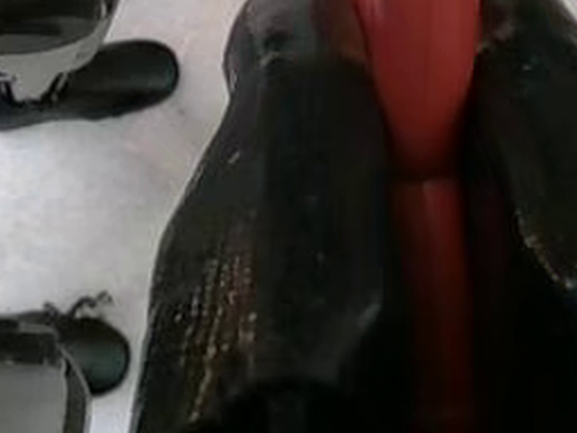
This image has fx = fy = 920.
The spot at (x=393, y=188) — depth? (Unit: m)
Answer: 0.070
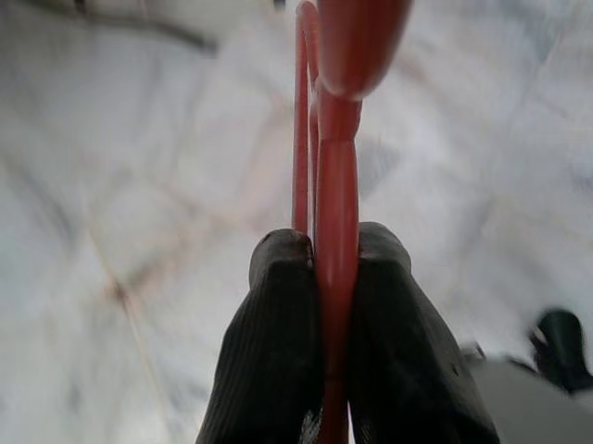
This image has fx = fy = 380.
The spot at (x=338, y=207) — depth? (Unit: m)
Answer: 0.073
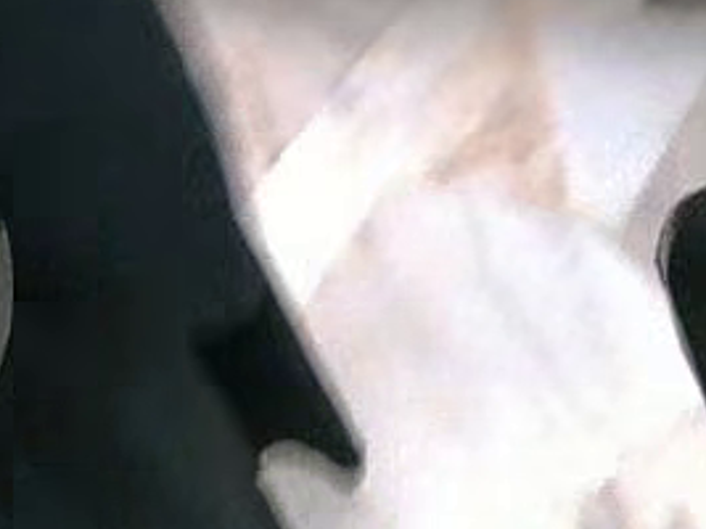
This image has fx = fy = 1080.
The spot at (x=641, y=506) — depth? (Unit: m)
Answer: 0.799
